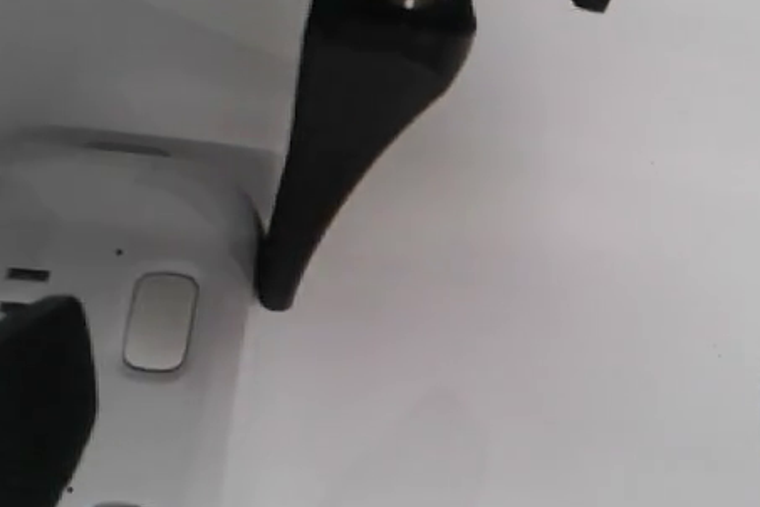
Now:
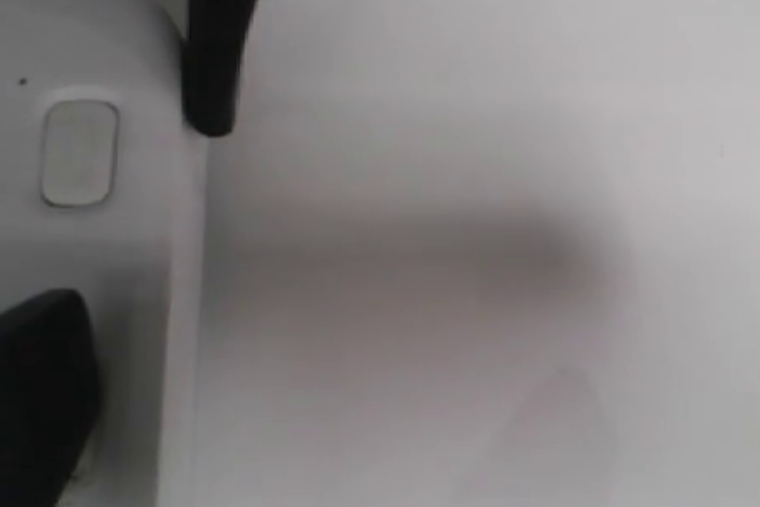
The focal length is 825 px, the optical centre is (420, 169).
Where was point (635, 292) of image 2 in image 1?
out of view
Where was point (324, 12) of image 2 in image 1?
[374, 231]
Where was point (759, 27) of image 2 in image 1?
[734, 282]
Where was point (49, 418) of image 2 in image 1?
on the gripper
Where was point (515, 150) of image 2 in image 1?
[521, 368]
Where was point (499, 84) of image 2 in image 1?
[513, 308]
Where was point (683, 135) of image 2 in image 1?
[664, 370]
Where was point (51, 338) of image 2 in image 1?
on the gripper
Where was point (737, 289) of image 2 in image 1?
out of view
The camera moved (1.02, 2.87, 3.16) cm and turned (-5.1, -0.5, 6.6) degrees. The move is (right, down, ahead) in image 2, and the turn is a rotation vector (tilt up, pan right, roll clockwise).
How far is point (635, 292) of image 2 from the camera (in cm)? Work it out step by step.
Same point in image 1: out of view, so can't triangulate
Depth ≈ 15.3 cm
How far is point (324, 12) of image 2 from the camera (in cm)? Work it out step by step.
Same point in image 1: (374, 231)
Lens distortion: small
Corrected for the turn = (374, 231) rotated by (5.1, 0.5, -6.6) degrees = (385, 162)
Disparity in y = 162 − 12 = 150 px
Pixels from centre = 162 − 169 = -7 px
Depth = (focal length × move down − pixels from centre × move ahead) ÷ disparity = (825 × 2.87 − (-7) × 3.16) ÷ 150 = (2367.75 − (-22.12)) ÷ 150 = 2389.87 ÷ 150 = 15.9 cm
